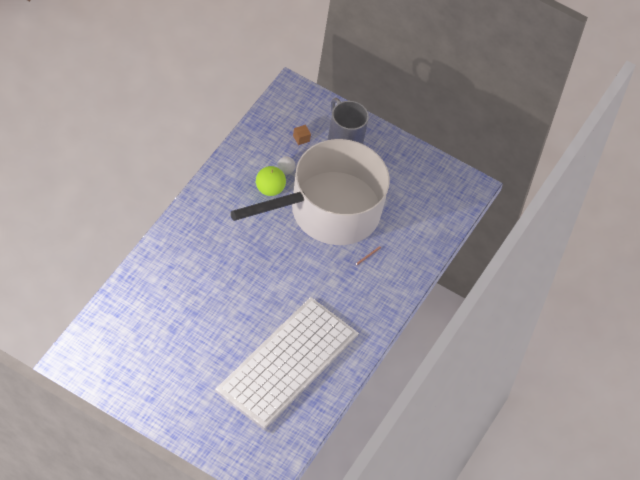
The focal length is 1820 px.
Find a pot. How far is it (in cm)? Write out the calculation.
Position in the image: (334, 192)
Edges: (302, 229), (323, 141)
Size in pixels = sqrt((323 - 302)^2 + (229 - 141)^2) = 90 px
True size ≈ 19.5 cm
Distance from the camera = focal length * true size / size in pixels = 1820 * 19.5 / 90 = 394.3 cm
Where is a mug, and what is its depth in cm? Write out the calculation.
Position in the image: (348, 121)
Edges: (331, 118), (366, 123)
Size in pixels = sqrt((366 - 331)^2 + (123 - 118)^2) = 35 px
True size ≈ 7.7 cm
Distance from the camera = focal length * true size / size in pixels = 1820 * 7.7 / 35 = 400.4 cm
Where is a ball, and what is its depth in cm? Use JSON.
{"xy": [286, 165], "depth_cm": 395.0}
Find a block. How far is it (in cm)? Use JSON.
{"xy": [302, 134], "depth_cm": 401.2}
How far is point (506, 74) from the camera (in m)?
4.103
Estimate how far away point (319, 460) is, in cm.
449.9
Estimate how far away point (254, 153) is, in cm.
400.4
